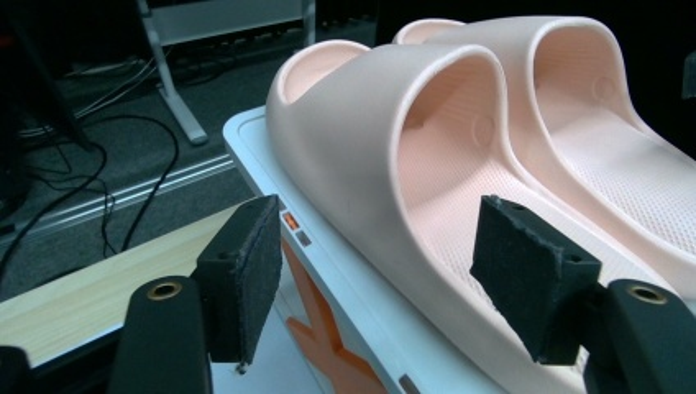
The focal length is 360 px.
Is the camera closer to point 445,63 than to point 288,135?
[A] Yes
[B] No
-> [A]
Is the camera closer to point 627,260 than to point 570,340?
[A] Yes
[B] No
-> [B]
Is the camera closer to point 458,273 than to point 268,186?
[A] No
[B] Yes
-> [B]
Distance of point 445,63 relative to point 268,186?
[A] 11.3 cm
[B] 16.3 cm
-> [A]
